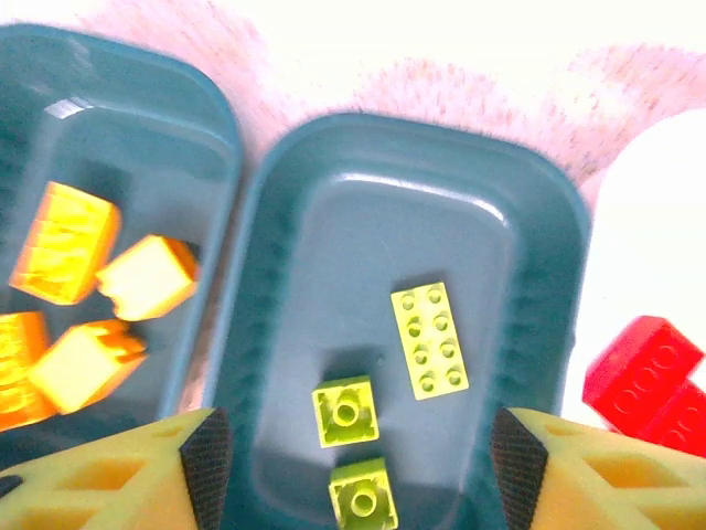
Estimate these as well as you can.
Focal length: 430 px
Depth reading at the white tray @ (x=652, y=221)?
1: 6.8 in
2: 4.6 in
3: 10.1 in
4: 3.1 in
3
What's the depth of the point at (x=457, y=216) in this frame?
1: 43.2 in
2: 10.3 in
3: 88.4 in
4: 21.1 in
2
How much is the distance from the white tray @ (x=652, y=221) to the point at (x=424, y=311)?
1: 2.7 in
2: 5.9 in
2
